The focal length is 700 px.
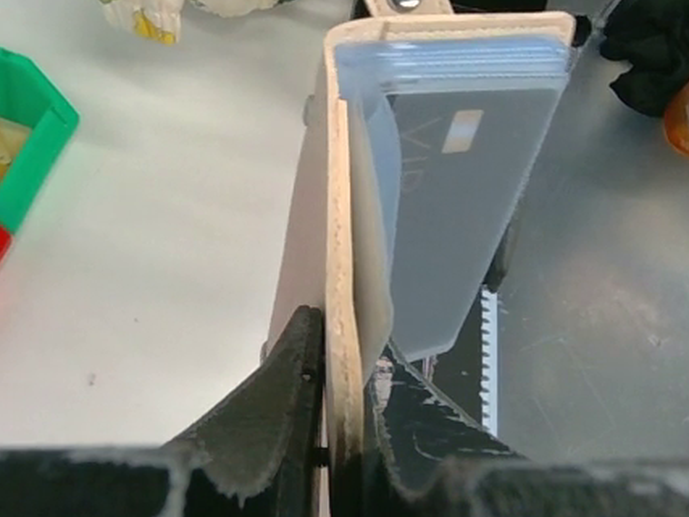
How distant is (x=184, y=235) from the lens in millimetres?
579

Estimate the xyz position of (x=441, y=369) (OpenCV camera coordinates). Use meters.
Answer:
(0.081, 0.092, 0.592)

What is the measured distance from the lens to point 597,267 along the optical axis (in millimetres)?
697

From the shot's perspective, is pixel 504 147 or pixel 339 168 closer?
pixel 339 168

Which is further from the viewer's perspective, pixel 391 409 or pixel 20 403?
pixel 20 403

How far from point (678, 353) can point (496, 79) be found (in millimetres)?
612

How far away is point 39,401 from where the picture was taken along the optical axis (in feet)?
1.608

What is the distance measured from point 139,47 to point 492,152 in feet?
1.848

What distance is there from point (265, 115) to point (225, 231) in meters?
0.134

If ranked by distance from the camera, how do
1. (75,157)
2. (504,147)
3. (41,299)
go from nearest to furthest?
(504,147), (41,299), (75,157)

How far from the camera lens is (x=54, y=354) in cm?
50.7

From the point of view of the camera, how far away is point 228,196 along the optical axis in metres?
0.608

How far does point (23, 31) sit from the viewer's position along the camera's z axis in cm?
62.2

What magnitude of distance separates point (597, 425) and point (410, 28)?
550 mm

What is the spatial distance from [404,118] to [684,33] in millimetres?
801

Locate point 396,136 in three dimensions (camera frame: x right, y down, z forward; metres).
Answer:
(0.011, -0.027, 0.154)

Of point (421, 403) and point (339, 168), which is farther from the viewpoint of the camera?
point (339, 168)

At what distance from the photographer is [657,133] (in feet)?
2.687

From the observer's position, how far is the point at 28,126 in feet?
1.883

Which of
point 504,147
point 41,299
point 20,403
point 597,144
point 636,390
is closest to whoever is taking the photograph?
point 504,147

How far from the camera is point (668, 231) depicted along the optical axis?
2.460 ft

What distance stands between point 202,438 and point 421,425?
0.084 ft

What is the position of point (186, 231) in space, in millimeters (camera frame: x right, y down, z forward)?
(-132, -23, 581)
